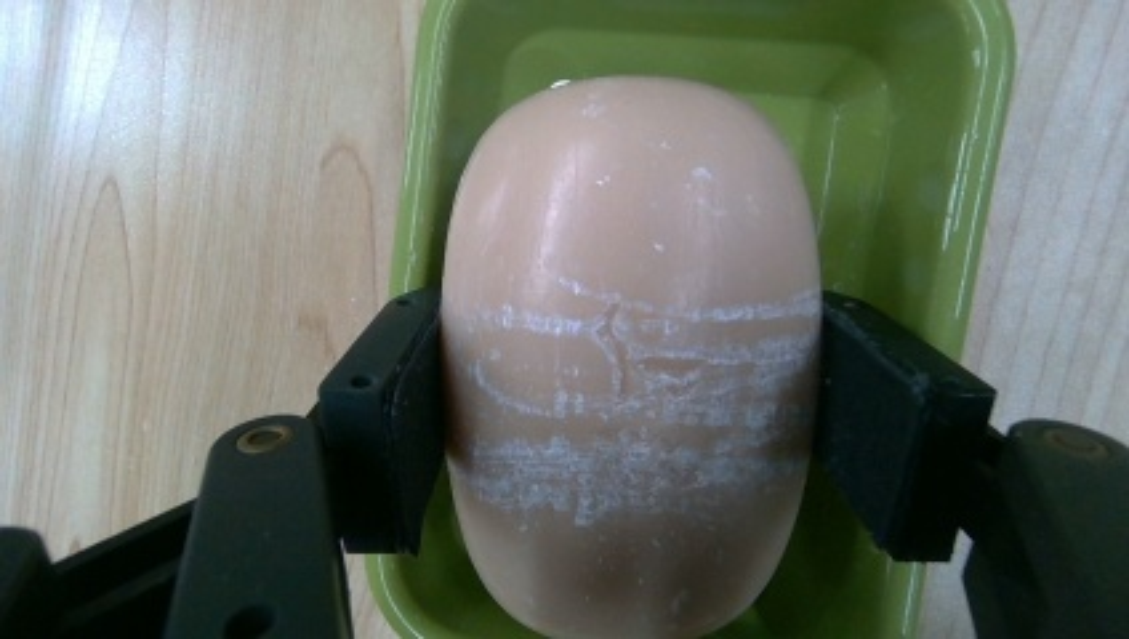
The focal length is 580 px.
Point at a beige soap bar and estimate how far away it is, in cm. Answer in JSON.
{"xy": [632, 267], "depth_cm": 6.4}
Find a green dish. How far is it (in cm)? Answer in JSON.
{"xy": [877, 75], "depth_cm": 9.7}
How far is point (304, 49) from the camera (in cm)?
13.5
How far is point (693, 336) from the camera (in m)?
0.06
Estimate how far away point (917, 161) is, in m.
0.09
